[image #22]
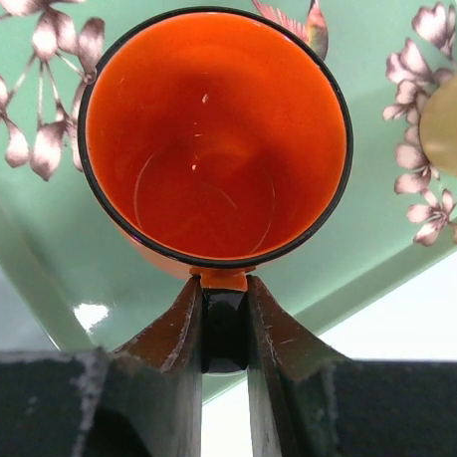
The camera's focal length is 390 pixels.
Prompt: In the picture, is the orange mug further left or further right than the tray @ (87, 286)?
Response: Right

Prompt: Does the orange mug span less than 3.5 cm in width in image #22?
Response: No

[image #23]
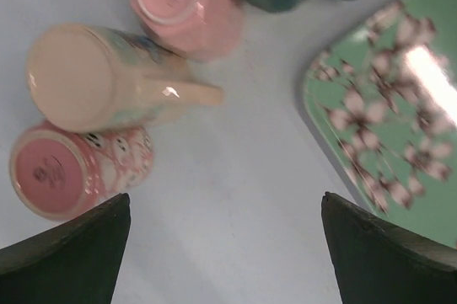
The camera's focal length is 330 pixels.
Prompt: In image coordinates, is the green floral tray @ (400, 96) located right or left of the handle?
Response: Right

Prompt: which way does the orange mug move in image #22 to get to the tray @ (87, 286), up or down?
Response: Down

